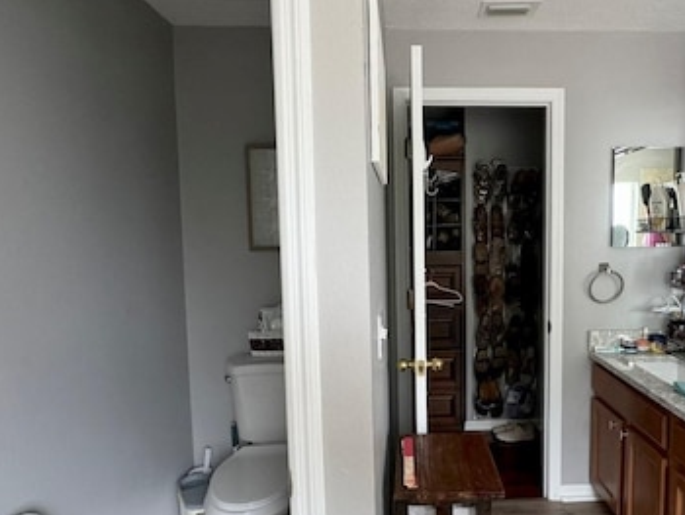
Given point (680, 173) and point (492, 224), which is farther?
point (492, 224)

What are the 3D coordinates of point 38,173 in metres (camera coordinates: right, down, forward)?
(-0.86, -0.24, 1.72)

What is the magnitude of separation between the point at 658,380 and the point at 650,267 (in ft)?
2.46

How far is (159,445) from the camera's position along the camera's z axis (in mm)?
2363

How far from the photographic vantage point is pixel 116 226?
210 centimetres

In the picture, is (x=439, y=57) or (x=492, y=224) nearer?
(x=439, y=57)

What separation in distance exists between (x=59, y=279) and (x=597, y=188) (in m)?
2.28

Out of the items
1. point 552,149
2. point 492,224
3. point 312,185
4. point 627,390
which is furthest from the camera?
point 492,224

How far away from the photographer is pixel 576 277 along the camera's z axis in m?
2.52

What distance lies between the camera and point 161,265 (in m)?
2.44

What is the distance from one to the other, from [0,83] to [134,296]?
859 mm

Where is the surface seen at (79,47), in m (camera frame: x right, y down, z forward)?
(-0.83, -0.68, 1.93)

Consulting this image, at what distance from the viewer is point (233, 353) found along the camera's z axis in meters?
2.62

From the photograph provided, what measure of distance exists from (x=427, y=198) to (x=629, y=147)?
1.30 metres

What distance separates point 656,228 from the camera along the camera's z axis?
7.82 feet

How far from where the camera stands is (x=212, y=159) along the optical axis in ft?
8.62

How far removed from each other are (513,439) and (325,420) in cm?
289

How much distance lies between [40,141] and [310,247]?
110cm

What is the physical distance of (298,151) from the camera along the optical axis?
3.41 feet

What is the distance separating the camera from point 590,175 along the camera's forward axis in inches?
98.4

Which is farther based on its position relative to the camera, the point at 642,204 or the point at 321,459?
the point at 642,204

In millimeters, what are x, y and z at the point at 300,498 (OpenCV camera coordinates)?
(-76, 486, 1079)

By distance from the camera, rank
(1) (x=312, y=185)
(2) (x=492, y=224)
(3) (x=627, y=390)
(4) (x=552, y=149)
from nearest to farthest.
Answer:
(1) (x=312, y=185) → (3) (x=627, y=390) → (4) (x=552, y=149) → (2) (x=492, y=224)
